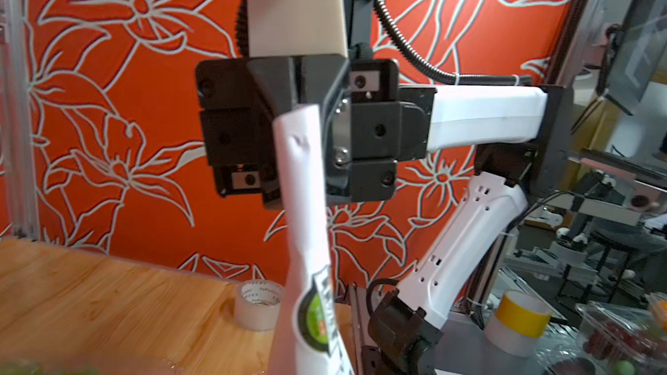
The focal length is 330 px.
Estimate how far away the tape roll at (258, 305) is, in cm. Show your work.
Real size ≈ 9.8 cm
Edges: (251, 330), (262, 279)
Apparent size = √((262 - 251)² + (330 - 279)²) = 52 px
Distance from the camera = focal length · real size / apparent size = 330 · 9.8 / 52 = 62.2 cm
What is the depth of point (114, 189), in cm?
73.6
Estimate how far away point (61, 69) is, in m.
0.66
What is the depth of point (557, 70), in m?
0.63
